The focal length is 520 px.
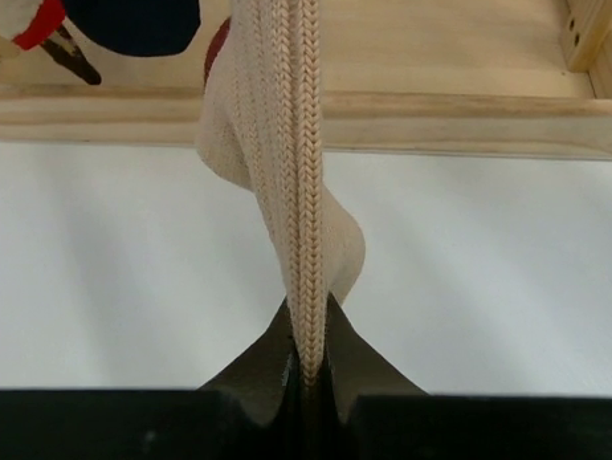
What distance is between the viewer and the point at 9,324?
0.35m

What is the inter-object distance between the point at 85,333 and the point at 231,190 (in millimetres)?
144

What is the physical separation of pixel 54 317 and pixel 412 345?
23.9 cm

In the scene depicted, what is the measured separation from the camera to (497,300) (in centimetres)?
34.7

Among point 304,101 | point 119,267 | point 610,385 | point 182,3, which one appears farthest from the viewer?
point 119,267

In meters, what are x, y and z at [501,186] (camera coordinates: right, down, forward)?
(0.151, -0.034, 0.397)

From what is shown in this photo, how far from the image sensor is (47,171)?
418mm

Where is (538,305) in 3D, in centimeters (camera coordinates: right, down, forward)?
(15.7, 5.1, 34.4)

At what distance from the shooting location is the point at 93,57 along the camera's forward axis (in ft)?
1.57

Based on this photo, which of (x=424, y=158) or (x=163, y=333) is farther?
(x=424, y=158)

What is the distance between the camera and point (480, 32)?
48.4 cm

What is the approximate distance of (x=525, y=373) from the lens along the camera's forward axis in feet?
1.05

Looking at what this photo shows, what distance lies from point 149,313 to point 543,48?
1.344 feet

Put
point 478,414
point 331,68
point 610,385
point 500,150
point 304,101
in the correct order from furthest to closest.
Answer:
point 331,68, point 500,150, point 610,385, point 304,101, point 478,414

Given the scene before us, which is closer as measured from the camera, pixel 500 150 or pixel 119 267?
pixel 119 267

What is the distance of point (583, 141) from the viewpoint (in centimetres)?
39.1

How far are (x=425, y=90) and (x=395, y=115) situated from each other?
83 mm

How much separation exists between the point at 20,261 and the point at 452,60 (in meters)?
0.39

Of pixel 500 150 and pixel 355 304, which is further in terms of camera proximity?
pixel 500 150

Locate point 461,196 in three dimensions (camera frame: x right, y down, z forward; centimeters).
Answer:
(11.8, -2.5, 39.3)

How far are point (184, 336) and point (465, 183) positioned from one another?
0.24 meters

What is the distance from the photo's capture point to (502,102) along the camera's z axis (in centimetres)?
37.3

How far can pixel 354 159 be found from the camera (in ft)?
1.36
